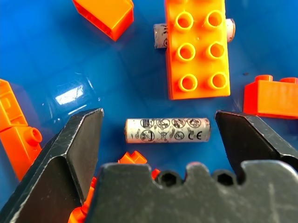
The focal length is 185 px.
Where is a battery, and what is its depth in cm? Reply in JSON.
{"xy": [167, 130], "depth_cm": 9.8}
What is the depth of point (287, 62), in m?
0.112
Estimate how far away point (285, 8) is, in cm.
11.5
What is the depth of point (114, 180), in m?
0.050
